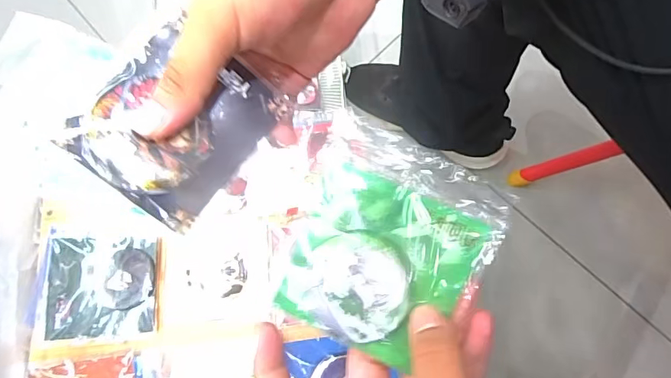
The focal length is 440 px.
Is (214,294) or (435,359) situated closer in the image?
(435,359)

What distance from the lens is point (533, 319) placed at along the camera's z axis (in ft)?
2.222

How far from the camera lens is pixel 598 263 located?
70.0cm

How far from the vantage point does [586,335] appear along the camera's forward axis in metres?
0.665

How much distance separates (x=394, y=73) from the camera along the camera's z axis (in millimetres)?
733

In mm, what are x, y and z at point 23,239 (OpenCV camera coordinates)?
(-284, 46, 401)

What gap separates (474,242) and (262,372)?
0.424ft

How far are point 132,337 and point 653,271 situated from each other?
73.4cm

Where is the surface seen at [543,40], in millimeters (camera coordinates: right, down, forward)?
(182, -129, 384)

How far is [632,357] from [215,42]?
0.738 meters

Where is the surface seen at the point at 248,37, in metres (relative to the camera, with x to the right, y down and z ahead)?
(-0.039, -0.068, 0.198)

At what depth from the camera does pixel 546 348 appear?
657 mm

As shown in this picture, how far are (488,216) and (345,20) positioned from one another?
0.127 m

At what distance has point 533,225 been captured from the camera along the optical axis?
0.726 meters

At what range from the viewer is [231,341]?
1.292ft

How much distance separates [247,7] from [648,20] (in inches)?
11.73

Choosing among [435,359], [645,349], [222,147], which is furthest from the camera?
[645,349]

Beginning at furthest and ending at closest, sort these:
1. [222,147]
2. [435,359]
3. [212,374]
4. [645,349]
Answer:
[645,349] → [212,374] → [222,147] → [435,359]

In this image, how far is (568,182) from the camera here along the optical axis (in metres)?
0.732

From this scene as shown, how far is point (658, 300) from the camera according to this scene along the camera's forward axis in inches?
26.44

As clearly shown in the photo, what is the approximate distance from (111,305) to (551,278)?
626mm

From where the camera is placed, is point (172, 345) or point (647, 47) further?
point (172, 345)

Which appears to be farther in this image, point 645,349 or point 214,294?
point 645,349
